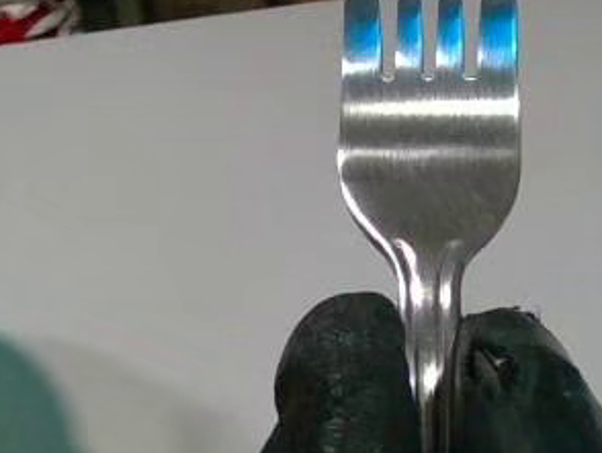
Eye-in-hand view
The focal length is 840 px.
- closer one (the spot at pixel (375, 119), the spot at pixel (525, 318)): the spot at pixel (525, 318)
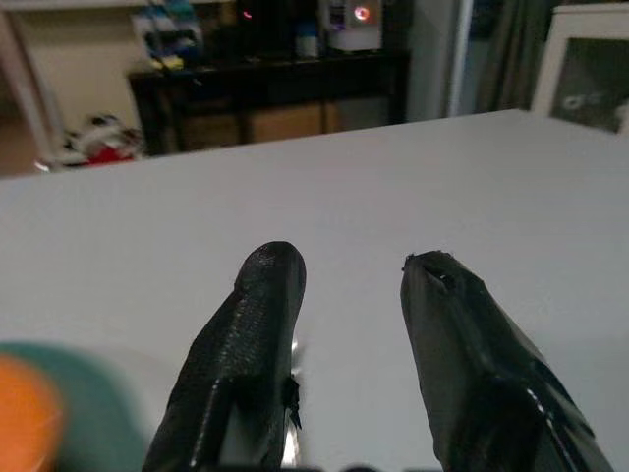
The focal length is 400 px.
- closer one (the spot at pixel (118, 408), the spot at pixel (269, 341)): the spot at pixel (269, 341)
